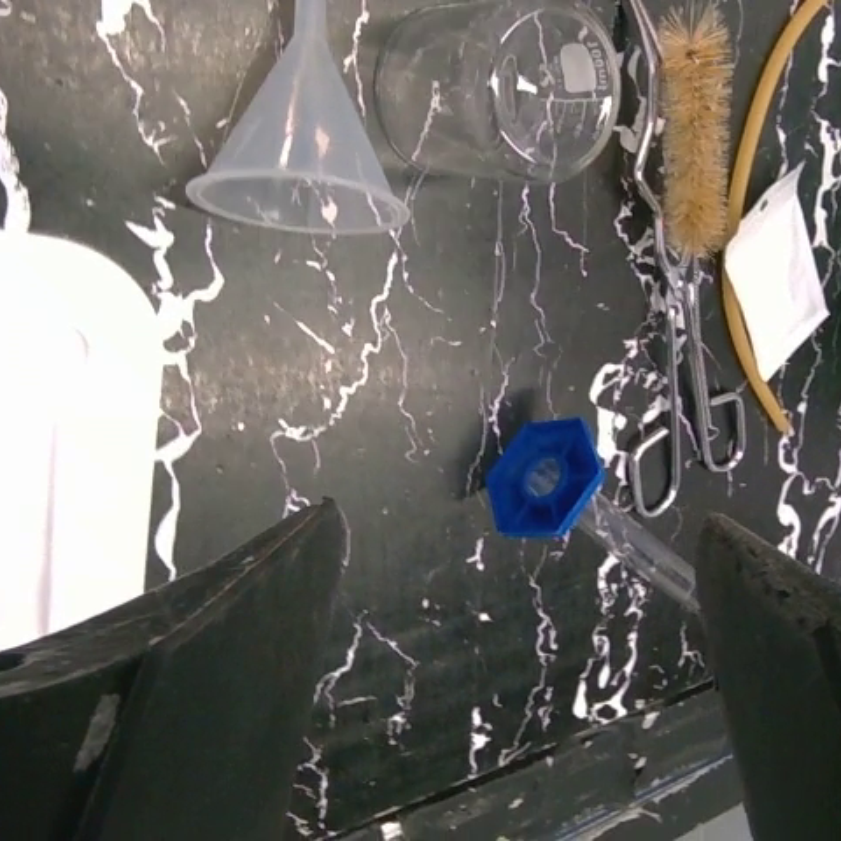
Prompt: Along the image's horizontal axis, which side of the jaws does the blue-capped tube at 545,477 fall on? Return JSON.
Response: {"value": "right"}

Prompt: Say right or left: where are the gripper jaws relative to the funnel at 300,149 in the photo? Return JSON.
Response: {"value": "right"}

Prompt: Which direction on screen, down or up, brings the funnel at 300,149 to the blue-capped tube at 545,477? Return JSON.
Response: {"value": "down"}

